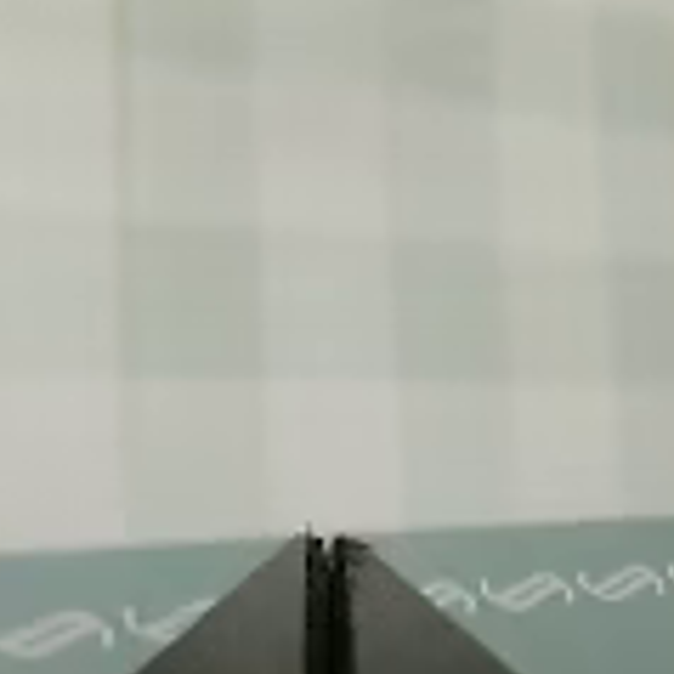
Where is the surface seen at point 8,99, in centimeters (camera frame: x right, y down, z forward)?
(-7.7, -5.6, 32.4)

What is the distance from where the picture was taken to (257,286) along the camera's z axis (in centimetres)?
35.1

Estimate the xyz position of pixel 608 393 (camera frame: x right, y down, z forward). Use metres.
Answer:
(0.081, 0.017, 0.403)

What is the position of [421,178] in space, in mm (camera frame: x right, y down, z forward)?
(24, -44, 381)

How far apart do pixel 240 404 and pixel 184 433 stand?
0.056ft

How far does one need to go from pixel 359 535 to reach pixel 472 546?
36mm

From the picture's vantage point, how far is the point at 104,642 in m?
0.32

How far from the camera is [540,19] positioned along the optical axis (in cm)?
40.9

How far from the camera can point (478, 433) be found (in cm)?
37.8

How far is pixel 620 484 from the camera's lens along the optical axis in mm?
400

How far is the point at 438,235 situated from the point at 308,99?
0.05m

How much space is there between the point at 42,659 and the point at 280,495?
0.07 meters

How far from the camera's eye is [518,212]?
0.40m

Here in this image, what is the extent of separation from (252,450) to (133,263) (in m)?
0.06

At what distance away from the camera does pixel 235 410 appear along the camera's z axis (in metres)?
0.34

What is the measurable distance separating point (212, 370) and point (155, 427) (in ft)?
0.07

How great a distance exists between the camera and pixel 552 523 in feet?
1.26

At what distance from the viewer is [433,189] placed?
38.2 cm
